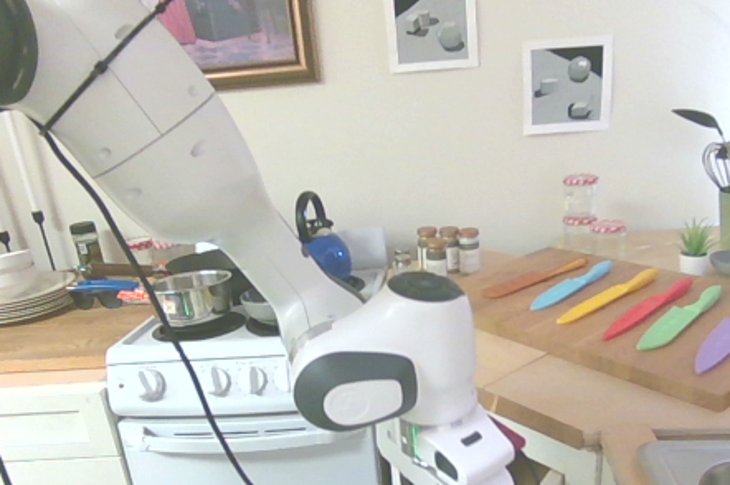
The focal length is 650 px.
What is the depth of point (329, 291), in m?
0.653
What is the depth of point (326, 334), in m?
0.580
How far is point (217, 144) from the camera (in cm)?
45.2
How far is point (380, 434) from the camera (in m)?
0.749
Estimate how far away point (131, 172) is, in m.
0.438
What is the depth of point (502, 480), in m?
0.614
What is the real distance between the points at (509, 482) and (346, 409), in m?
0.177
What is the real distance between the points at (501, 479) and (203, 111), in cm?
40.9
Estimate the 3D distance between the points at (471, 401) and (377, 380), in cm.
11.5
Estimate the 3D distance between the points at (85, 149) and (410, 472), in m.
0.455
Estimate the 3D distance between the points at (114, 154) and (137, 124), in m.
0.026
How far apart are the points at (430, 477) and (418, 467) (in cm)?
2.0
